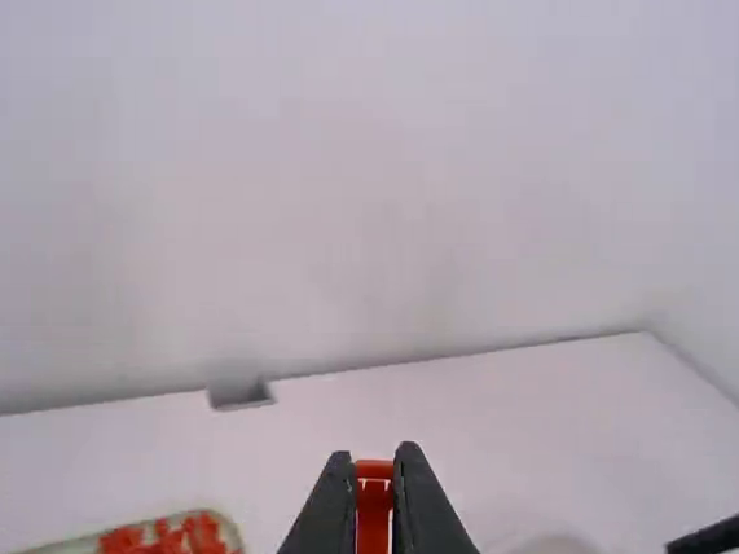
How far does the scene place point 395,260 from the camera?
0.553 meters

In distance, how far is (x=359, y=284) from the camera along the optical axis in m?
0.547

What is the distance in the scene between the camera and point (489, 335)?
0.732 metres

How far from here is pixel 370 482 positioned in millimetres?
89

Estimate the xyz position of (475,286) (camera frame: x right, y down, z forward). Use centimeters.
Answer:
(13.6, 1.3, 64.6)

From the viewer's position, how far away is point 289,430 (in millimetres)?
497

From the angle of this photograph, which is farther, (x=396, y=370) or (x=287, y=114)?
(x=396, y=370)

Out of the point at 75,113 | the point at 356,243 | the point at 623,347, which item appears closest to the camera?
the point at 75,113

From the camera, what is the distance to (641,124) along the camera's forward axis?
61.5cm

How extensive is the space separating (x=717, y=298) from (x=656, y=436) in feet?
1.058

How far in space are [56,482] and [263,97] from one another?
1.096ft

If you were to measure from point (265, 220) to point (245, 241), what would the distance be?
0.026 meters

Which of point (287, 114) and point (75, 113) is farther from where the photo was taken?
point (287, 114)

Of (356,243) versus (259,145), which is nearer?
(259,145)

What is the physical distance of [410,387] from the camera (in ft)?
2.004

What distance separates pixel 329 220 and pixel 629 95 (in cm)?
37.9

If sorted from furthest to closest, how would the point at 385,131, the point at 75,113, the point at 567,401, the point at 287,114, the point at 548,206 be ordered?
the point at 567,401 > the point at 548,206 > the point at 385,131 > the point at 287,114 > the point at 75,113

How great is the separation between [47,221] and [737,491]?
83.0cm

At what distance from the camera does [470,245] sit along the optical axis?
0.595 metres

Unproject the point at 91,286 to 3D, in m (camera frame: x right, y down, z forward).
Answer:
(-0.224, 0.008, 0.406)

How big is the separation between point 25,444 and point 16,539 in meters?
0.081

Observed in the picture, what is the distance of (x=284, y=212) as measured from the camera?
0.450 m

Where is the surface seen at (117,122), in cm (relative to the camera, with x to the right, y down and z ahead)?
(-17.3, -10.6, 34.7)
